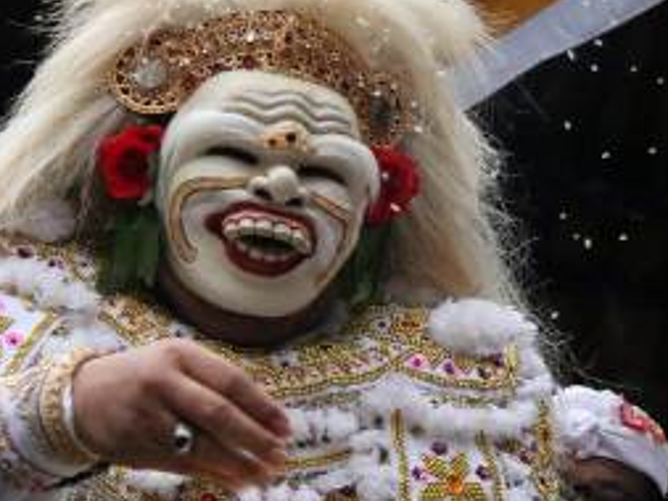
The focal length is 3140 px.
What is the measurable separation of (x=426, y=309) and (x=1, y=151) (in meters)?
0.58

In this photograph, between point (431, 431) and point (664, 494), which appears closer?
point (431, 431)

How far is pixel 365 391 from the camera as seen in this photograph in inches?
151

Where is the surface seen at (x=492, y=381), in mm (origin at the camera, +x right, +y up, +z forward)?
(197, -163, 3908)

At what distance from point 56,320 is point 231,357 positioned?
21 centimetres

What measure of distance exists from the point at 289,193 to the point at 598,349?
733cm

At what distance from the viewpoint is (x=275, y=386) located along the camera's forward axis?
3.80 meters

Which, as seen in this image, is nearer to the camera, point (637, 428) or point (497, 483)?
point (497, 483)

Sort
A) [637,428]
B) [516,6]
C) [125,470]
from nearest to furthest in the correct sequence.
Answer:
[125,470] → [637,428] → [516,6]

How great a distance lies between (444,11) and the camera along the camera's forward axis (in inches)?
166

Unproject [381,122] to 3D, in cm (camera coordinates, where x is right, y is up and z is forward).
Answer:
(6, 17, 411)

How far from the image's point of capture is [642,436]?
577 cm

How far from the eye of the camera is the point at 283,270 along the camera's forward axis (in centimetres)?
384

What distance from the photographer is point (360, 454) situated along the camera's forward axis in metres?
3.81

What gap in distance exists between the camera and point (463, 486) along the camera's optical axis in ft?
12.4

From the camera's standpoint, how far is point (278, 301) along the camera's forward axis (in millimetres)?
3841

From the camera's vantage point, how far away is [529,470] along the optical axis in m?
3.86

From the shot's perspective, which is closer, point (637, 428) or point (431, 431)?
point (431, 431)

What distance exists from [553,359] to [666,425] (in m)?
6.69

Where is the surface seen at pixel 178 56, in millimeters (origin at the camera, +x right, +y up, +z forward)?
(-199, 248, 4031)

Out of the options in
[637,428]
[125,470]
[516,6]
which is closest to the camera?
[125,470]

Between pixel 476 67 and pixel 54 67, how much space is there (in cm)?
61

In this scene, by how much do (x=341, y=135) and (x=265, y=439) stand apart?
0.82 meters
